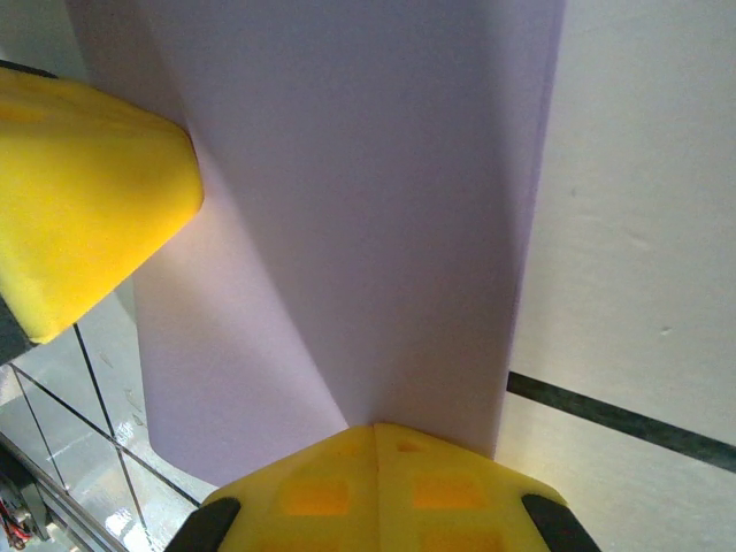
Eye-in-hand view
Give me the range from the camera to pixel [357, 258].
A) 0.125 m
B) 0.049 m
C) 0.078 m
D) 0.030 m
C

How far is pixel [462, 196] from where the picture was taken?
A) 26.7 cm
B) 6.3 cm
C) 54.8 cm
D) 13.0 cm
B

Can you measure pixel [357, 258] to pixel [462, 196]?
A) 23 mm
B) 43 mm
A

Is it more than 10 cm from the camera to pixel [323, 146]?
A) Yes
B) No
B

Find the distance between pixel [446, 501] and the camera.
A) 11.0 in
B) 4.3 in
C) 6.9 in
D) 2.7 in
D

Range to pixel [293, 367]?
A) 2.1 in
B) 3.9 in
B

